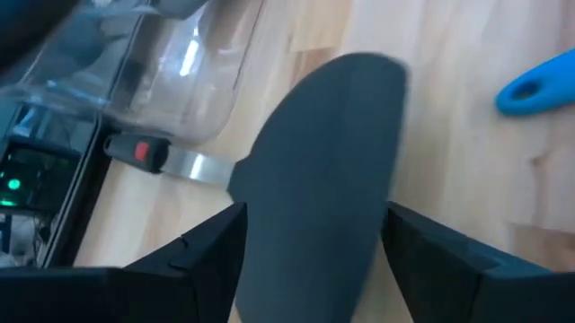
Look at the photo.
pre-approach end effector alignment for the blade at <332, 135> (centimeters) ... right: 0.8, then up: 2.5
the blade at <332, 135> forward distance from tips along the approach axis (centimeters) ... 2.2
